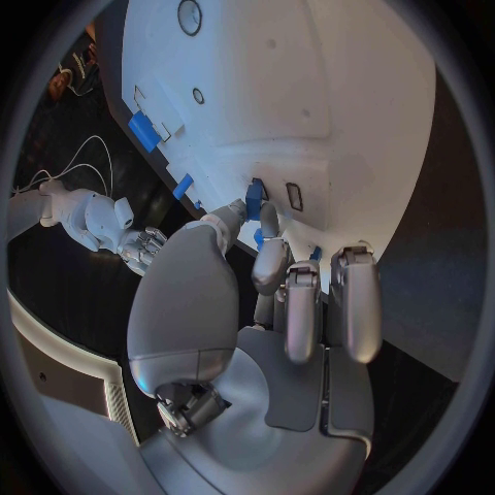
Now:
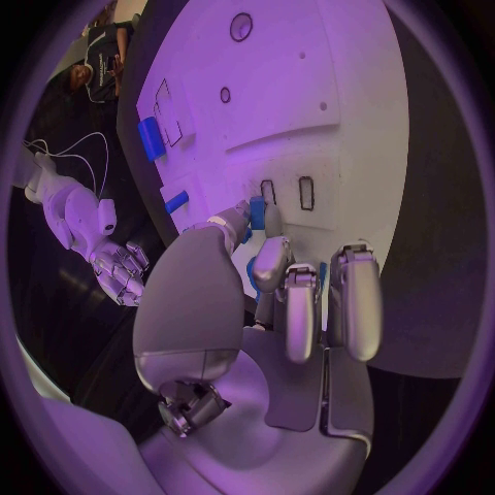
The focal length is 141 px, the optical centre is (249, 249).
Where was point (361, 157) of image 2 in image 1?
[356, 173]
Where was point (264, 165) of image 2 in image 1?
[252, 165]
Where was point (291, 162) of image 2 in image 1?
[277, 167]
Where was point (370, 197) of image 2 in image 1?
[364, 213]
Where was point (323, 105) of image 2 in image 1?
[306, 113]
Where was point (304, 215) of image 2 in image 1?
[295, 213]
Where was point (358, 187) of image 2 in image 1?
[351, 200]
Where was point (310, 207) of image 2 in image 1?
[300, 208]
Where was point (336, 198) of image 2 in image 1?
[326, 207]
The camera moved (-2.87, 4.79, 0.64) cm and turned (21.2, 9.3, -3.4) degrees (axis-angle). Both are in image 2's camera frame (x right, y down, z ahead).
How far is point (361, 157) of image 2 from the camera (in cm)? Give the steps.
Match in image 1: (356, 173)
Lens distortion: too large to triangulate
Depth by eye ≈ 7.4 cm
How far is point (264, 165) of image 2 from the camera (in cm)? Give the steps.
Match in image 1: (252, 165)
Lens distortion: too large to triangulate
Depth by eye ≈ 11.9 cm
